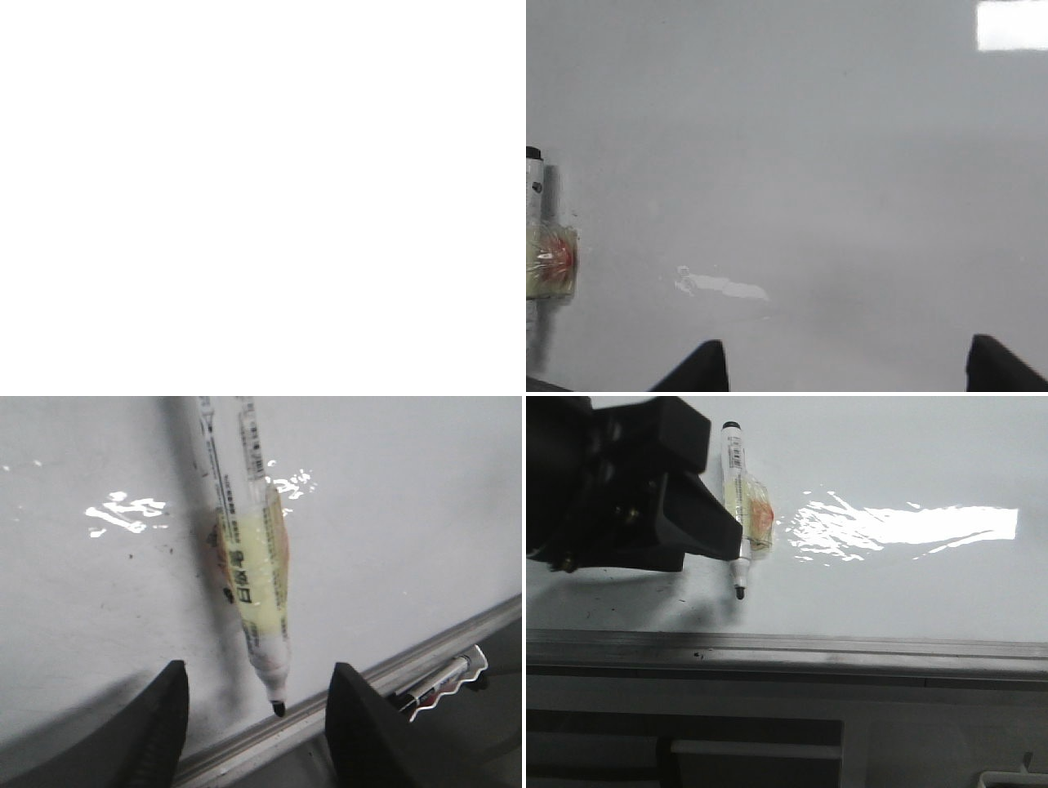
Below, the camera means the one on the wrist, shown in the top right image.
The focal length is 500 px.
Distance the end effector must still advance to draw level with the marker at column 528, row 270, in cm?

Around 19.0 cm forward.

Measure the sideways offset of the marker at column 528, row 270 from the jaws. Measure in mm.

Something like 195 mm to the left.

